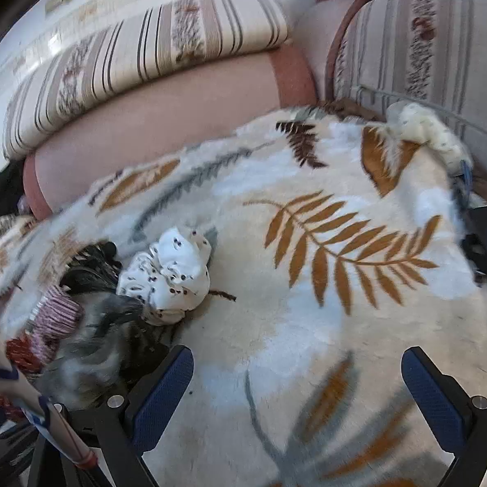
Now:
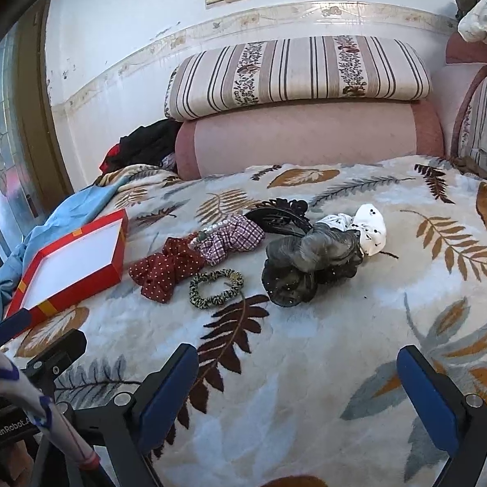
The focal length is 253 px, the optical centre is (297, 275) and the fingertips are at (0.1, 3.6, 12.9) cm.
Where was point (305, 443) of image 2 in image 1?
out of view
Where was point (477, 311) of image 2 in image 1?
[373, 379]
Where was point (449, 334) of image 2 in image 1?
[322, 439]
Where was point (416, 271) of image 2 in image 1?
[264, 320]
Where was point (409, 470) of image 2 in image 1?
out of view
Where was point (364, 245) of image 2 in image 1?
[169, 308]
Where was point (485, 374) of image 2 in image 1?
out of view
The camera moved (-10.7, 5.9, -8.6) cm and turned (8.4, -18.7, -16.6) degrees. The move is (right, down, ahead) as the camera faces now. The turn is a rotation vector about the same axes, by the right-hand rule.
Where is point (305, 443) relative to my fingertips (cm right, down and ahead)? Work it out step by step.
In image 1: out of view, so can't triangulate
Depth ≈ 13.6 cm
Right of the camera ≈ 0.5 cm
Down from the camera ≈ 10.8 cm
Offset = (right, down, depth) - fingertips = (0.5, 10.8, 13.6) - (0.1, 3.6, 12.9) = (0.4, 7.2, 0.7) cm
Between the fingers? no
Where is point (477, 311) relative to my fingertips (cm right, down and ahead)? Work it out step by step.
In image 1: (373, 379)
Lens distortion: noticeable, but triangulation still works here
Without the rotation = (373, 379) rotated by (-8.4, 18.7, 16.6) degrees = (437, 483)
Disparity in y = 483 - 311 = 172 px
Pixels from centre = 483 - 275 = 208 px
Depth = (focal length × move down - pixels from centre × move ahead) / disparity = (253 × 5.9 - 208 × (-8.6)) / 172 = (1492.7 - (-1788.8)) / 172 = 3281.5 / 172 = 19.1 cm
Right of the camera ≈ 16.9 cm
Down from the camera ≈ 3.4 cm
Offset = (right, down, depth) - fingertips = (16.9, 3.4, 19.1) - (0.1, 3.6, 12.9) = (16.8, -0.2, 6.2) cm
Between the fingers? no
